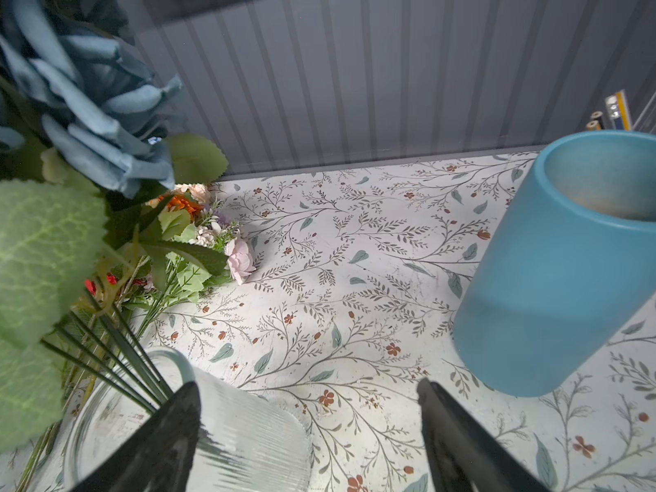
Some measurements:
(1) Which object has the greater depth, the surface at (127, 113) or the blue cup located at (572, 277)?
Solution: I think the blue cup located at (572, 277).
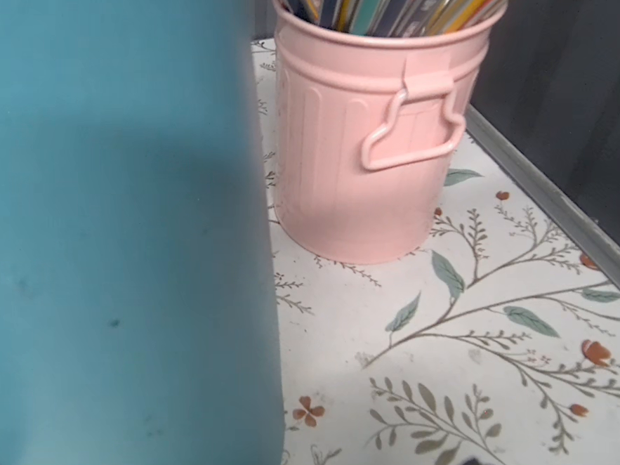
(2) Which object has the greater depth, the surface at (95, 173) or the pink pencil tin located at (375, 133)?
Solution: I think the pink pencil tin located at (375, 133).
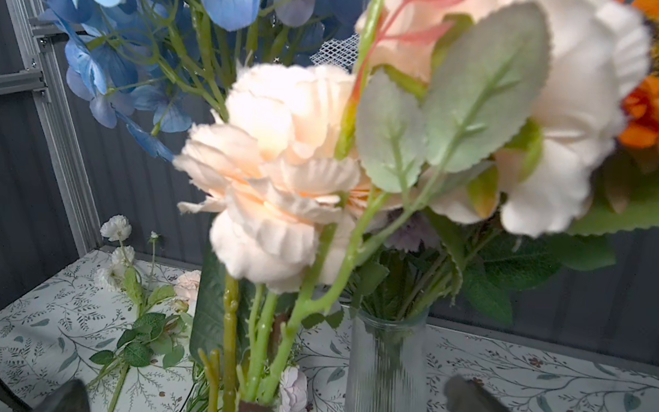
(3) Which object has the greater depth, the surface at (426, 45) or the surface at (109, 197)?
Solution: I think the surface at (109, 197).
